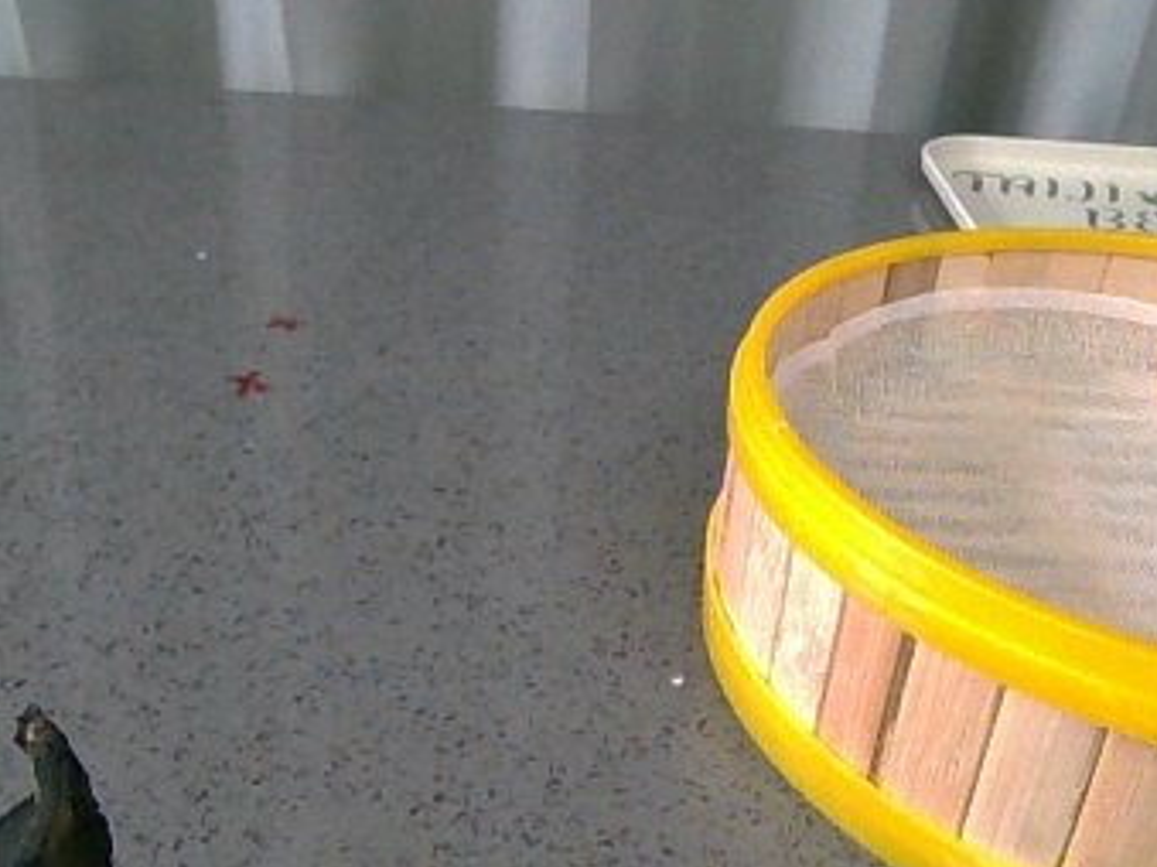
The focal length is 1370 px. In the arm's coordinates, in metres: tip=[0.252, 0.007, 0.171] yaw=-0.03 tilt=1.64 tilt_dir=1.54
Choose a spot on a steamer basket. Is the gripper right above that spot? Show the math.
Steamer basket: at (1056, 725)
Where the gripper would land: below the image
Gap right in the image ≈ 0.081 m
Gap up in the image ≈ 0.109 m
Image right, in the arm's axes = (cos(yaw), sin(yaw)) = (cos(-0.03), sin(-0.03)) = (1.000, -0.030)
Image up, in the arm's axes = (-sin(yaw), cos(yaw)) = (0.030, 1.000)
Move = gap right · image right + gap up · image up = 0.081 · (1.000, -0.030) + 0.109 · (0.030, 1.000) = (0.084, 0.107) m
Goal = tip + move = (0.252, 0.007) + (0.084, 0.107) = (0.336, 0.114) m
Length of the move = √(0.084² + 0.107²) = 0.136 m
Lined up (within 0.02 m)? 0.136 ≥ 0.02, so no
